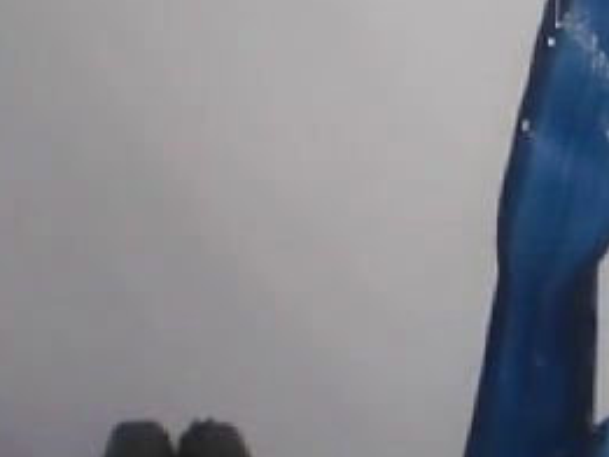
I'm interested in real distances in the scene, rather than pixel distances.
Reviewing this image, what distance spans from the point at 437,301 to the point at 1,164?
0.201 feet

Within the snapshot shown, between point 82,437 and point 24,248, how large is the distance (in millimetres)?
22

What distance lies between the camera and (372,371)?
0.148 metres

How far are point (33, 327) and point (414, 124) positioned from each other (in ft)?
0.191

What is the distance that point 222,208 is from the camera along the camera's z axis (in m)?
0.137

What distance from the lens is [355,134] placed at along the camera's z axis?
14.8cm

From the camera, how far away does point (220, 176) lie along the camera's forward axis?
0.449 feet

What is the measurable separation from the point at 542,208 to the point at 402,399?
0.114ft

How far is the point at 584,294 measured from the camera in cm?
16.7

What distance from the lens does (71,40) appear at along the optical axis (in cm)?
12.7

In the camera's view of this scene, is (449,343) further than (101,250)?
Yes

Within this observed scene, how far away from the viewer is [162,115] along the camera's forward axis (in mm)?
133

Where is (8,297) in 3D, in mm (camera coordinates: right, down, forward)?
(-32, 8, 122)

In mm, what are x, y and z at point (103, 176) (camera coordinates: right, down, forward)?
(-23, -6, 129)

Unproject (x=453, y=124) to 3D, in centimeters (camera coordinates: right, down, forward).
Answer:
(2.0, -1.4, 15.6)

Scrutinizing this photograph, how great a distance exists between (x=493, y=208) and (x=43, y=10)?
0.068 metres

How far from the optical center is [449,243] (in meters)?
0.155

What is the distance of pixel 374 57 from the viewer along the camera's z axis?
0.492 ft

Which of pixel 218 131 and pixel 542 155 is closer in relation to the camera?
pixel 218 131
